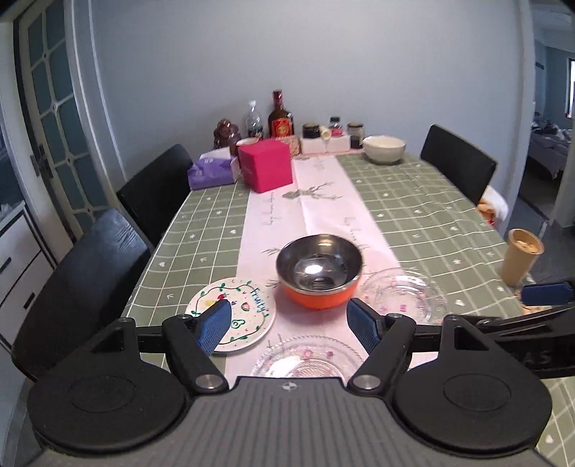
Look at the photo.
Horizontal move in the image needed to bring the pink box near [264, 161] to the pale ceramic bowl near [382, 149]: right.
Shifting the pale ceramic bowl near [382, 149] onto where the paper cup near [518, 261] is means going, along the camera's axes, 0.10m right, 0.32m down and 0.45m back.
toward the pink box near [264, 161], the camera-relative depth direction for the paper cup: farther
